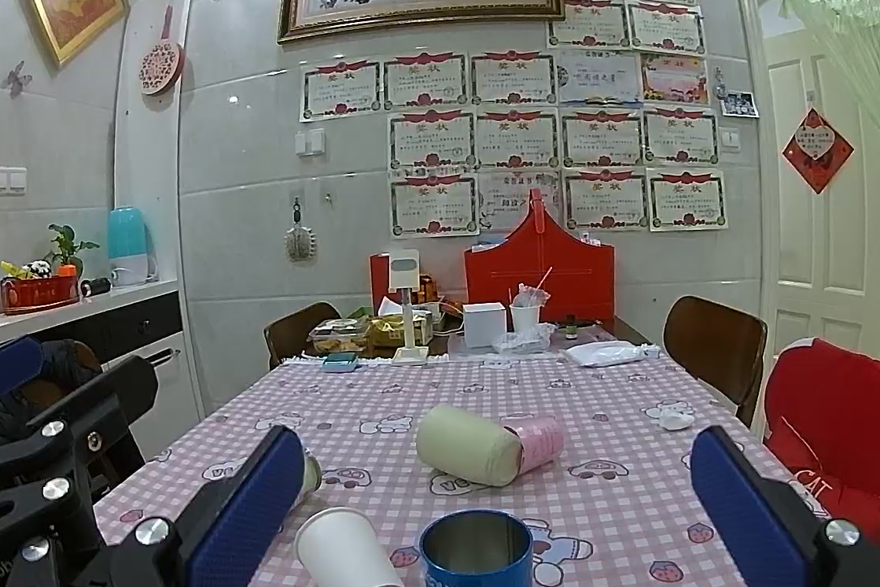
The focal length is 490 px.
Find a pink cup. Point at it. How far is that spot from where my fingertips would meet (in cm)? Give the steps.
Where the fingertips would meet: pixel (498, 427), depth ≈ 12.9 cm
Pink cup: pixel (539, 433), depth ≈ 53.0 cm
Ahead = object depth - fingertip depth = 53.0 - 12.9 = 40.1 cm
Right of the fingertips ≈ 4.9 cm
Down from the fingertips ≈ 12.1 cm
Total distance = sqrt(ahead^2 + right^2 + down^2) = sqrt(40.1^2 + 4.9^2 + 12.1^2) = 42.2 cm
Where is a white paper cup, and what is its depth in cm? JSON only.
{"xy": [342, 555], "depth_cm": 30.5}
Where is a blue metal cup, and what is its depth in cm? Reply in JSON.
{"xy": [478, 555], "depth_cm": 27.6}
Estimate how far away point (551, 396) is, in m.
0.78
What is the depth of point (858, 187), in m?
1.74
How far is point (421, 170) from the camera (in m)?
1.46
